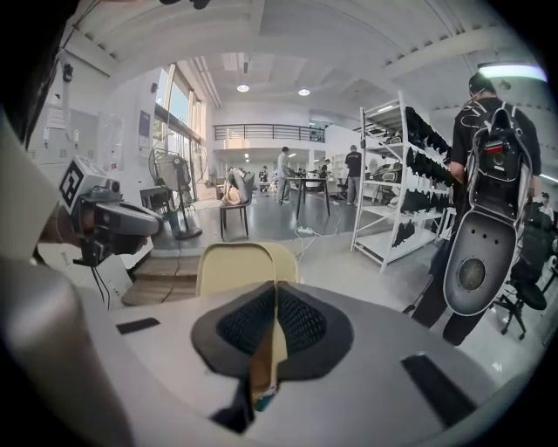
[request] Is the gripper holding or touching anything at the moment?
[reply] No, the gripper doesn't appear to be holding anything.
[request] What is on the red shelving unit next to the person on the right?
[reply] The shelving unit is white; it holds dark items.
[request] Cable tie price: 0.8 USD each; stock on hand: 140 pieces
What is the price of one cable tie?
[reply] 0.8 USD
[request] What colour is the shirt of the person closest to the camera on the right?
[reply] Black.
[request] Estimate depth: the spot located at (x=235, y=266).
[reply] Roughly 0.14 m
[request] Please estimate how far the surface at (x=325, y=255) lies from the spot located at (x=235, y=266).
[reply] Roughly 1.79 m
